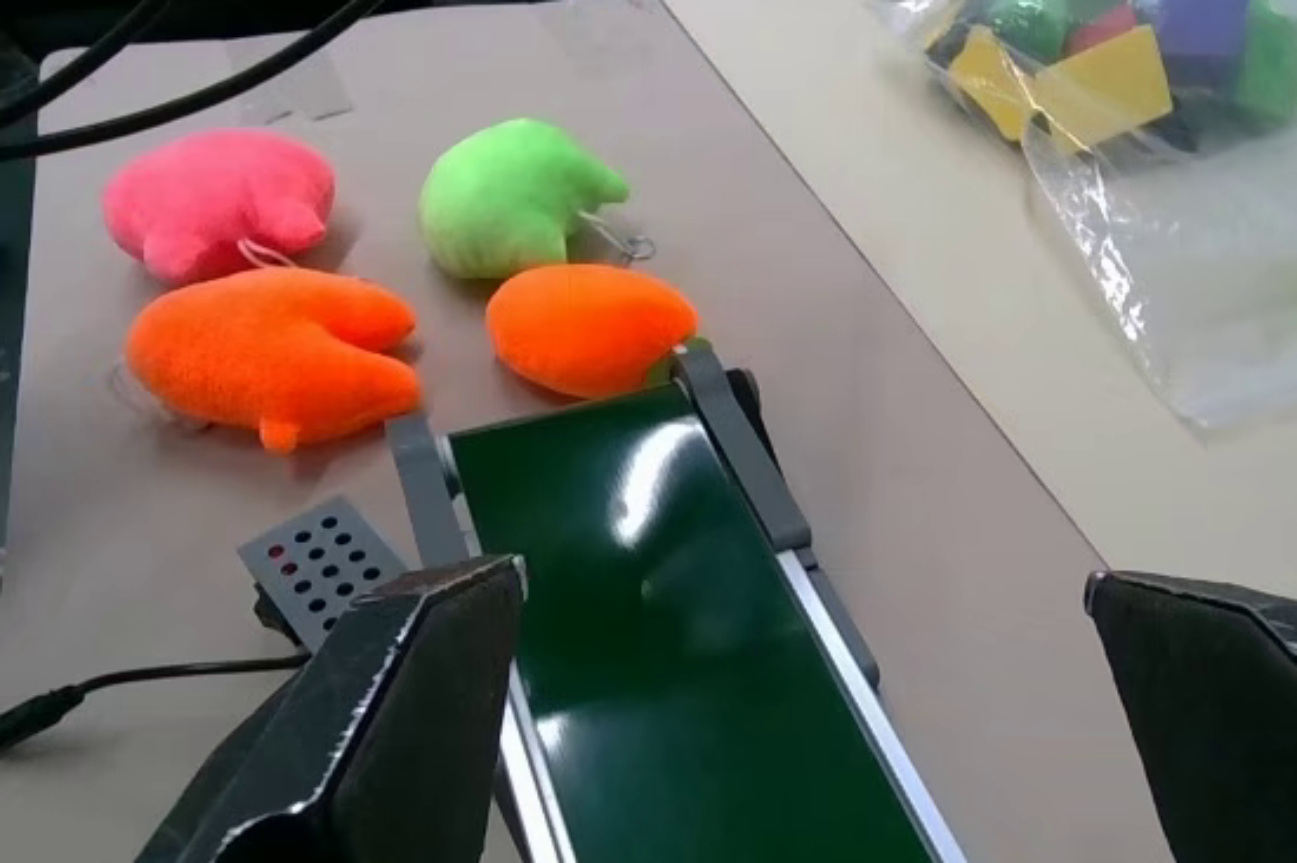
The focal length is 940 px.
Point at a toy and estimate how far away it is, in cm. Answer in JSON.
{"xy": [218, 201], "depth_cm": 38.6}
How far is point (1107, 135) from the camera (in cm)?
49.2
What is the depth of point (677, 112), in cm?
54.0
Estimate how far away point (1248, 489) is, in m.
0.371
